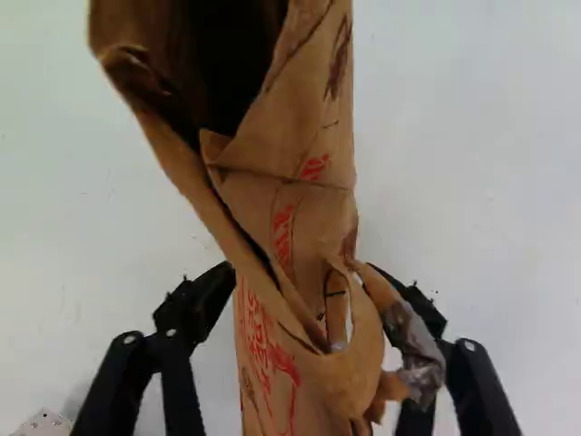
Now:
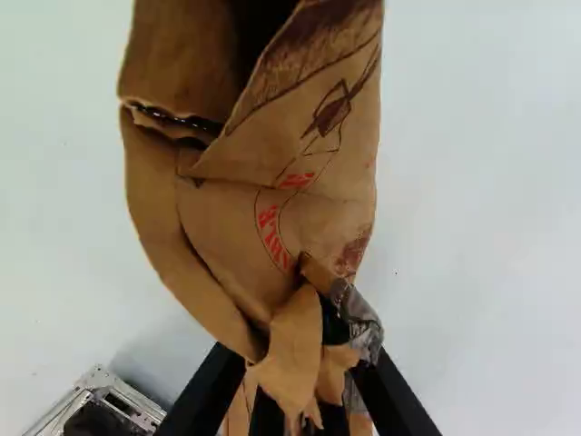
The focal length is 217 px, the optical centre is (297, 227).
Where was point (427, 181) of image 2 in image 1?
[481, 166]
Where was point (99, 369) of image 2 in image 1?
[45, 415]
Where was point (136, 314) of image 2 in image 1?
[93, 342]
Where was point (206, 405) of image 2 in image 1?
on the gripper
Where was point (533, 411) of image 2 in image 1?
out of view
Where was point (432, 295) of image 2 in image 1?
[481, 319]
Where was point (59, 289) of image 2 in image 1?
[0, 306]
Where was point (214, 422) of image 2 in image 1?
on the gripper
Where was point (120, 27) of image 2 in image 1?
out of view
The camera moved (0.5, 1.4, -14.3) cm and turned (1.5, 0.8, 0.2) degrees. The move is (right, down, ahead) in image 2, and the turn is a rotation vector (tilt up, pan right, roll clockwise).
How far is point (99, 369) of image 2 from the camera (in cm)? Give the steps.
In image 1: (45, 415)
Lens distortion: too large to triangulate
Depth by eye: about 46.9 cm
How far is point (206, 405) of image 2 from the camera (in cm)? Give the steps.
In image 1: it moves with the camera, so can't triangulate
Depth by eye: about 8.4 cm
